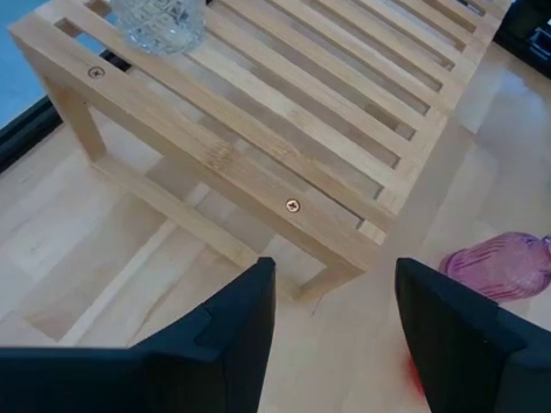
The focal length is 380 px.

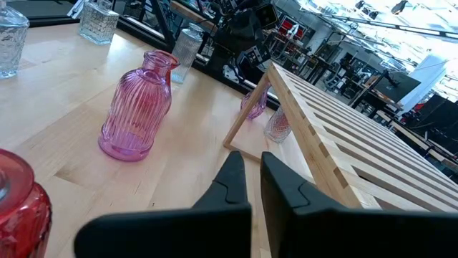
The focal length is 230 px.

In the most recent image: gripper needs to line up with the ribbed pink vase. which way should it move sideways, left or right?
Left.
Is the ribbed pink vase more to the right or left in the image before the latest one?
Right.
